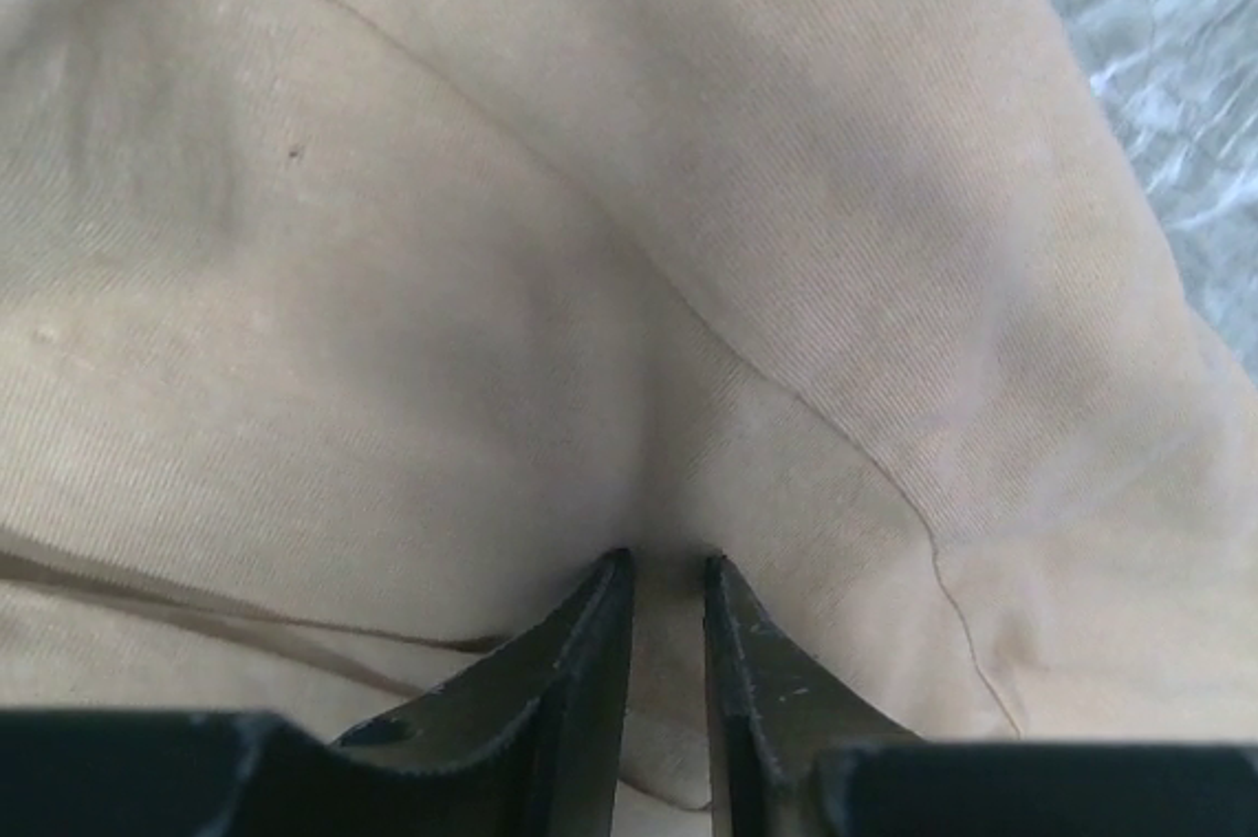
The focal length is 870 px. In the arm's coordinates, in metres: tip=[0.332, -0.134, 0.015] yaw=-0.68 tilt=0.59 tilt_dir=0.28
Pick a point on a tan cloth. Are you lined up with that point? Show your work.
Tan cloth: pixel (441, 269)
Where the gripper would land: (658, 565)
Offset right in the image ≈ -0.031 m
Offset up in the image ≈ 0.053 m
Image right, in the arm's axes = (cos(yaw), sin(yaw)) = (cos(-0.68), sin(-0.68)) = (0.778, -0.629)
Image up, in the arm's axes = (-sin(yaw), cos(yaw)) = (0.629, 0.778)
Move = offset right × image right + offset up × image up = -0.031 × (0.778, -0.629) + 0.053 × (0.629, 0.778) = (0.009, 0.061) m
Goal = tip + move = (0.332, -0.134) + (0.009, 0.061) = (0.341, -0.073) m
Length of the move = √(0.009² + 0.061²) = 0.062 m
Lined up (within 0.02 m)? 0.062 ≥ 0.02, so no
